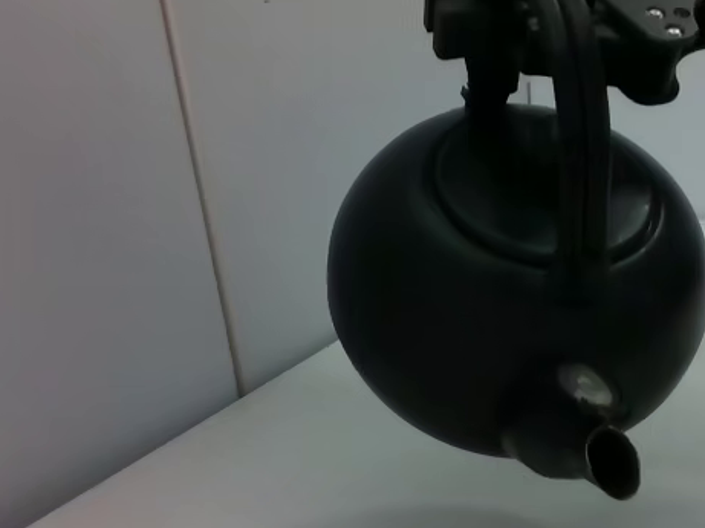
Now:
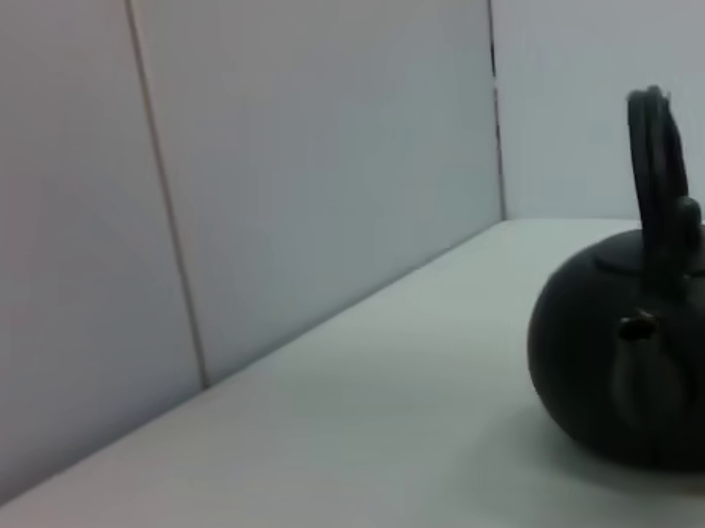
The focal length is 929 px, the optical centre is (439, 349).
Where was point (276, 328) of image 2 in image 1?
[310, 334]
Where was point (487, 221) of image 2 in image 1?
hidden
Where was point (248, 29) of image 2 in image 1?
[284, 29]
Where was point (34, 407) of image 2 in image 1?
[69, 418]
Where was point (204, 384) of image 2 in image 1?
[239, 393]
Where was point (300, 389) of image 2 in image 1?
[337, 397]
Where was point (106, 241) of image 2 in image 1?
[142, 247]
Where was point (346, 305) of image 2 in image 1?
hidden
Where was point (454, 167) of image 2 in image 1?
hidden
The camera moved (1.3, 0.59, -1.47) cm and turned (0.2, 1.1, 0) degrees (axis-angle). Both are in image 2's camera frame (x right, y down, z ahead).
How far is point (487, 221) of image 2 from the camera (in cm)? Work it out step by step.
Same point in image 1: hidden, so can't triangulate
Estimated depth ≈ 83.0 cm
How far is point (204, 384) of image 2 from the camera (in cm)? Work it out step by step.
Same point in image 1: (239, 393)
Lens distortion: small
Corrected for the turn = (239, 393) rotated by (-0.2, -1.1, 0) degrees = (220, 396)
Disparity in x = 220 - 204 = 16 px
Pixels from centre = 220 - 439 = -219 px
Depth = (focal length · move right - pixels from centre · move ahead) / disparity = (929 · 1.3 - (-219) · (-1.47)) / 16 = (1207.7 - 321.93) / 16 = 885.77 / 16 = 55.4 cm
